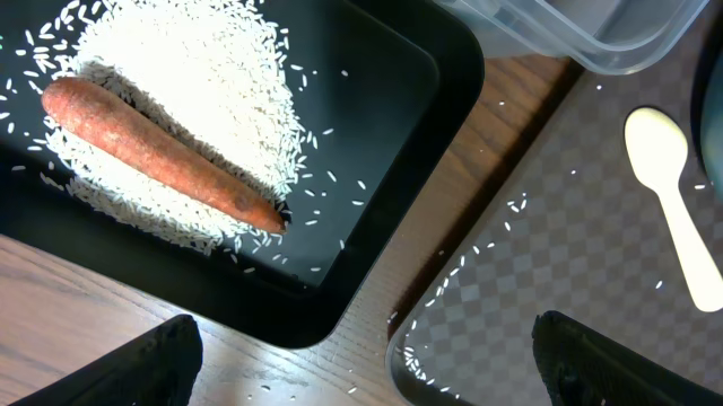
How far does the carrot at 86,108 sit to either side of the jaws in cm? Digits only. Use signs: + is right.
Answer: -12.8
How far laterally do the gripper fingers have to travel to be aligned with the black tray at 395,107 in cm? Digits only. Use signs: + is right.
Answer: +1.8
What's the lateral misalignment of the spoon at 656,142 relative to the jaws in cm? Digits only. Count right as positive.
Answer: +17.8
